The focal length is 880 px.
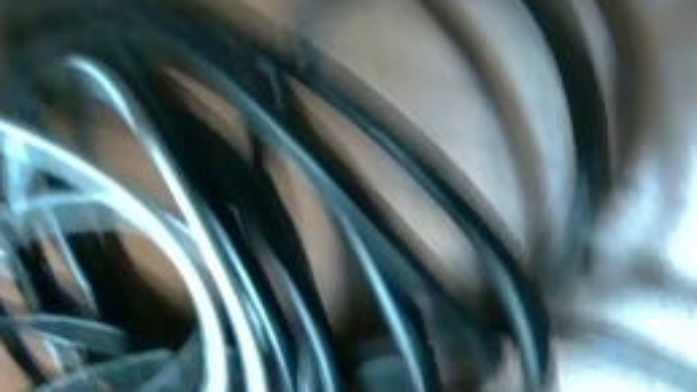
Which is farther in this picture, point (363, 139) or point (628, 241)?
point (363, 139)

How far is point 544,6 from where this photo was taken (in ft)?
0.385

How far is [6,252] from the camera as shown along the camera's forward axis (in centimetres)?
21.6

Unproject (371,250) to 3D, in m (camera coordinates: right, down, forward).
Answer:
(0.004, 0.009, 0.150)

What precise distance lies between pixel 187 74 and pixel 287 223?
0.032m

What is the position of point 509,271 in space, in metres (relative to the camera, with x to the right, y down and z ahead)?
(0.026, 0.012, 0.138)

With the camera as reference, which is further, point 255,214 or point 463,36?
point 255,214

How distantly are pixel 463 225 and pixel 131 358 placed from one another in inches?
4.06

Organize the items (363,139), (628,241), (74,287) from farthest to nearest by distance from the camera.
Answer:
(74,287) > (363,139) > (628,241)

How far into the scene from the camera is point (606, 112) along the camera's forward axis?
11.8 centimetres

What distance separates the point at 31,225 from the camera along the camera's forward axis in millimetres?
206

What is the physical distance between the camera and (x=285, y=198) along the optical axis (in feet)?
0.533

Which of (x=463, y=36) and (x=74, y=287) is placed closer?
(x=463, y=36)

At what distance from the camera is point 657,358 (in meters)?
0.128

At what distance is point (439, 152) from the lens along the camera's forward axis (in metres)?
0.137

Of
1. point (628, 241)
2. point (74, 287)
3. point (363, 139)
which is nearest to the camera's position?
point (628, 241)

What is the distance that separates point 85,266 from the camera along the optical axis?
204 mm

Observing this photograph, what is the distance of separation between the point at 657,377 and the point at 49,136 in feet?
0.439

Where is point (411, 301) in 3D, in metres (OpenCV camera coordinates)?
(0.011, 0.018, 0.151)

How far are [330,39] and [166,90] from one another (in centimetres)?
4.0

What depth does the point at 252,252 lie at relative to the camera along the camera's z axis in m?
0.164

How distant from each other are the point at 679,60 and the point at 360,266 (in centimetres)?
6.7

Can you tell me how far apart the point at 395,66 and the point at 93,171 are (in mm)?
80
